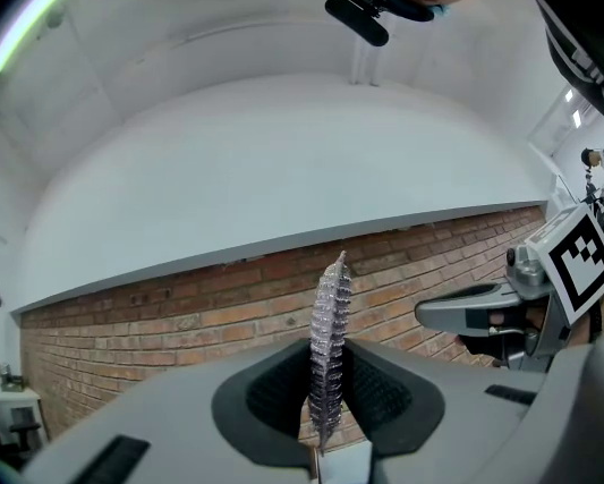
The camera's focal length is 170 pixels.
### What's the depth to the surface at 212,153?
It's 71.7 centimetres away.

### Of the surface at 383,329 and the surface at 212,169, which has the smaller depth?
The surface at 383,329, by the look of it.

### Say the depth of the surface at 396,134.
Depth: 78.3 centimetres.

